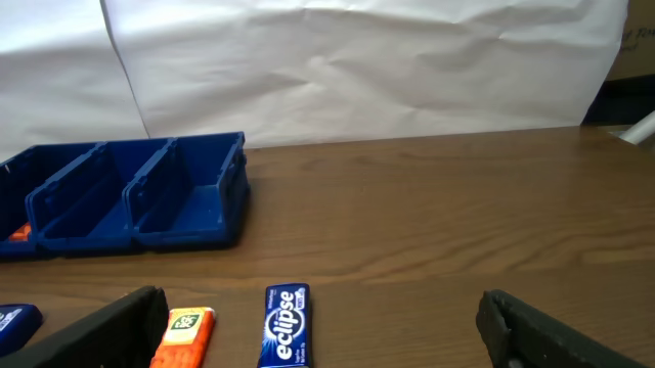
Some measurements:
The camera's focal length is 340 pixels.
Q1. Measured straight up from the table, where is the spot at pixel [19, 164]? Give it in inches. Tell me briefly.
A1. Measured up from the table, the spot at pixel [19, 164] is at 2.9 in.

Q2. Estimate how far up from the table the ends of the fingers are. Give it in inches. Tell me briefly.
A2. The fingertips are 6.7 in off the table.

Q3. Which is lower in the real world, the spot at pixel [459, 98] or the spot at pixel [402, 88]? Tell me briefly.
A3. The one that's lower is the spot at pixel [459, 98].

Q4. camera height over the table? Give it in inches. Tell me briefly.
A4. The camera is 9.7 in above the table.

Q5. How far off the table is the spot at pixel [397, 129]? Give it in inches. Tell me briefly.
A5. Relative to the table, the height of the spot at pixel [397, 129] is 0.8 in.

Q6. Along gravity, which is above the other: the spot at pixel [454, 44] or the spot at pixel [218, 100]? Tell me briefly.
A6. The one that's higher is the spot at pixel [454, 44].

